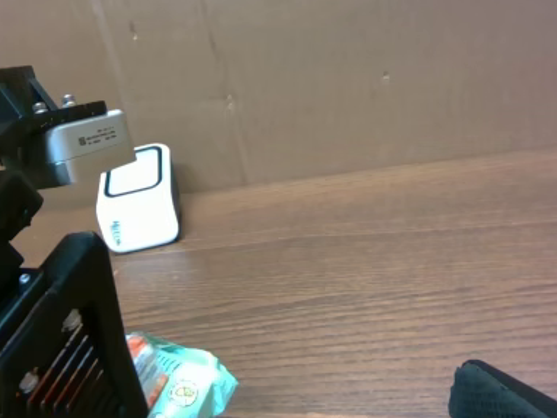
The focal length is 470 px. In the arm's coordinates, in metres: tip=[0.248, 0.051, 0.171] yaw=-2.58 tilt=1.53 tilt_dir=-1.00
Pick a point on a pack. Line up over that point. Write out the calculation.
Pack: pixel (188, 393)
Going straight down, the gripper lands: below the picture
Offset right in the picture ≈ -0.034 m
Offset up in the picture ≈ 0.071 m
Picture right, in the arm's axes = (cos(yaw), sin(yaw)) = (cos(-2.58), sin(-2.58)) = (-0.846, -0.533)
Picture up, in the arm's axes = (-sin(yaw), cos(yaw)) = (0.533, -0.846)
Move = offset right · picture right + offset up · picture up = -0.034 · (-0.846, -0.533) + 0.071 · (0.533, -0.846) = (0.067, -0.042) m
New position = tip + move = (0.248, 0.051) + (0.067, -0.042) = (0.315, 0.009) m
Length of the move = √(0.067² + (-0.042)²) = 0.079 m
Lined up before the move (within 0.02 m)? 0.079 ≥ 0.02, so no
